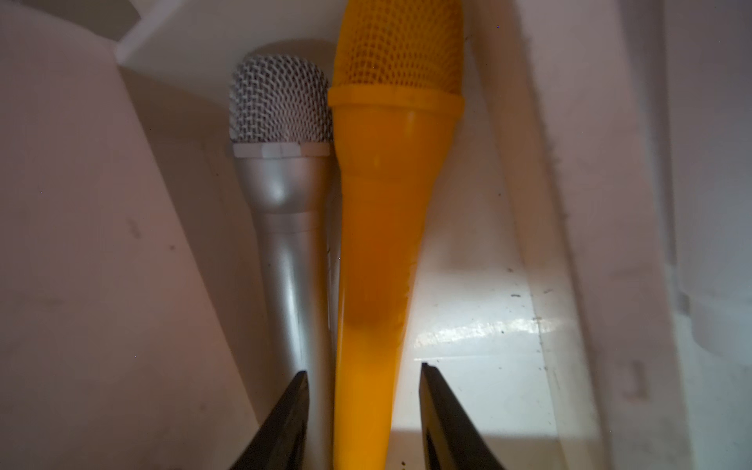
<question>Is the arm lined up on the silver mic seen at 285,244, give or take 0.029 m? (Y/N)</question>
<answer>N</answer>
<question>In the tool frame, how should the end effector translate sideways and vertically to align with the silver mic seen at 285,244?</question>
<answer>0.038 m to the left, 0.030 m up</answer>
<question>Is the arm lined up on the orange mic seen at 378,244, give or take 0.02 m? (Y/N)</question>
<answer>N</answer>
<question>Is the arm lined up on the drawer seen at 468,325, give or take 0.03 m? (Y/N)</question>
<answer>N</answer>
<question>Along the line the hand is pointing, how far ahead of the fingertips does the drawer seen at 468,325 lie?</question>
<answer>0.047 m</answer>
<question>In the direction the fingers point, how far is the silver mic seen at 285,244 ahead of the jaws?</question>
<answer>0.044 m</answer>
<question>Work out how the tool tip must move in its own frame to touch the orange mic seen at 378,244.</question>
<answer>0.005 m to the right, 0.036 m up, 0.033 m forward</answer>
